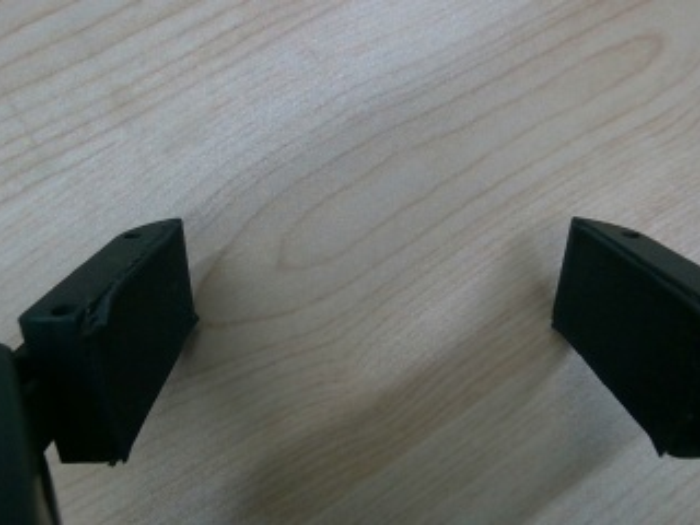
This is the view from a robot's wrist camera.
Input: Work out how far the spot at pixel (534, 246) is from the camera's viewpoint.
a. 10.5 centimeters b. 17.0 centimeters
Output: a. 10.5 centimeters
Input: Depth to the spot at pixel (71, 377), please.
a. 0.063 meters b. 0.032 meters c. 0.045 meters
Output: a. 0.063 meters
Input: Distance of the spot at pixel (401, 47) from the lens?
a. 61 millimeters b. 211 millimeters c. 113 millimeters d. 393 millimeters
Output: c. 113 millimeters
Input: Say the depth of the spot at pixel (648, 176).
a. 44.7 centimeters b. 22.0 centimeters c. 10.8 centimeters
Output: c. 10.8 centimeters
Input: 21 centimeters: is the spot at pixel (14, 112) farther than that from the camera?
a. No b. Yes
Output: a. No
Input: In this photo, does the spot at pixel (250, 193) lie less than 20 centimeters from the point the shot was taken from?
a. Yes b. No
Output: a. Yes
